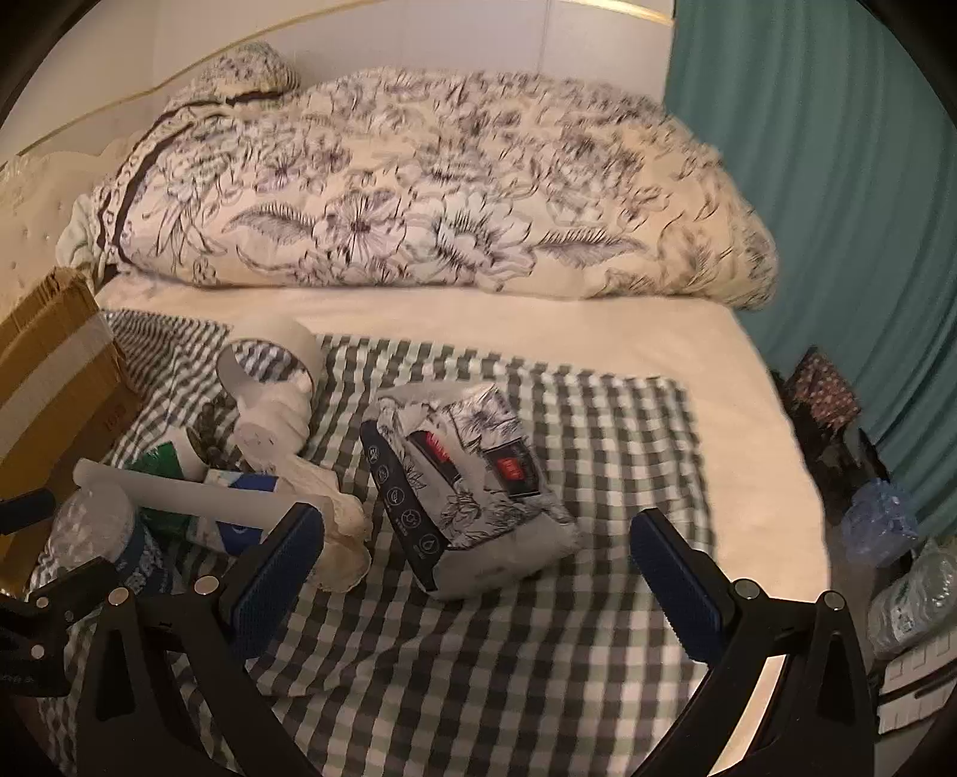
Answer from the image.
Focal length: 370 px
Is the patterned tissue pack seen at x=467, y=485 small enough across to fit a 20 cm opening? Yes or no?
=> yes
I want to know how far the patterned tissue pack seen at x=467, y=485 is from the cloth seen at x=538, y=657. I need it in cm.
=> about 9.5 cm
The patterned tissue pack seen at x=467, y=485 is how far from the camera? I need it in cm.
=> about 16.5 cm
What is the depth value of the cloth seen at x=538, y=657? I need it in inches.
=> about 5.8 in
